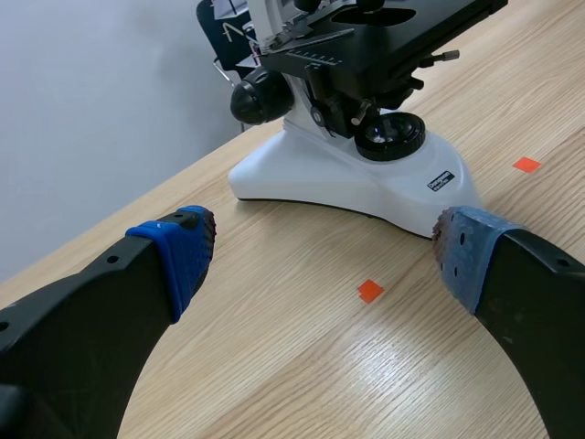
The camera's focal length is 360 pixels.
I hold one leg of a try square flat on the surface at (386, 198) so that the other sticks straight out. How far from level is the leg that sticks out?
approx. 6°
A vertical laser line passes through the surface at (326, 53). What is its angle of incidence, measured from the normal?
approx. 2°
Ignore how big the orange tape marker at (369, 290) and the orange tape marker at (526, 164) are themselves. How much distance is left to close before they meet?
approx. 19.9 cm
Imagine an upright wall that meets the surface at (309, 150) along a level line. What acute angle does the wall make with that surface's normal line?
approx. 25°
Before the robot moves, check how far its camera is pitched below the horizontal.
approx. 41°
